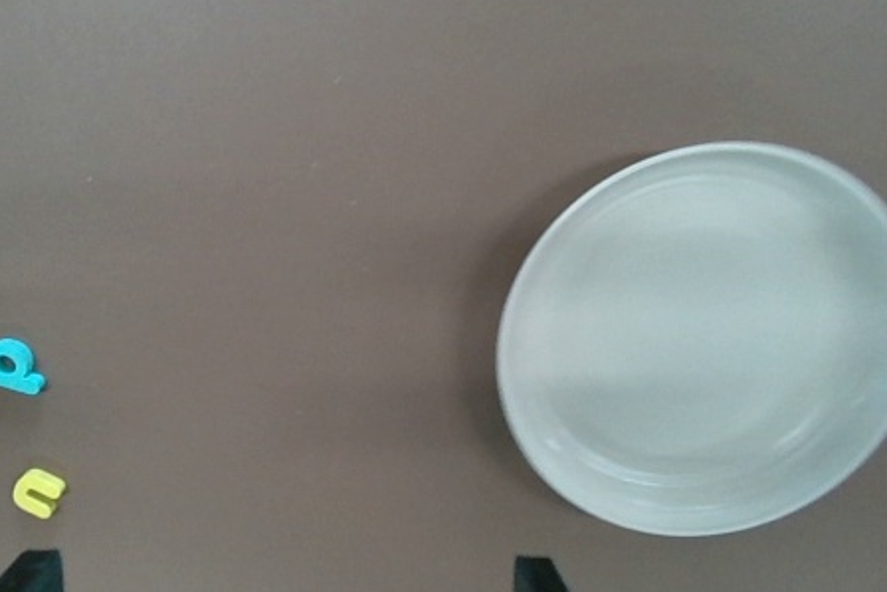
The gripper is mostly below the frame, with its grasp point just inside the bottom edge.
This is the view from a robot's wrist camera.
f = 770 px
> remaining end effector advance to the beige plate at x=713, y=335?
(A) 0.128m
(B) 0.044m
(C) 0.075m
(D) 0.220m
D
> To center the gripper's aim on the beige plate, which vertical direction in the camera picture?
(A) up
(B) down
A
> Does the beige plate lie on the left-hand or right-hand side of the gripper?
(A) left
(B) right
B
